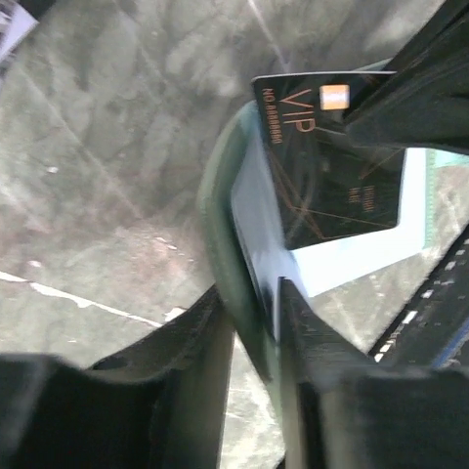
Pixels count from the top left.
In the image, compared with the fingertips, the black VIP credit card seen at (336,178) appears higher.
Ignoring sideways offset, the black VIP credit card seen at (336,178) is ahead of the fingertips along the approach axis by 0.04 m.
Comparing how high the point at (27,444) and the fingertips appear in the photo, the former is lower.
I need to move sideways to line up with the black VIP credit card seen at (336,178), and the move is 0.03 m right.
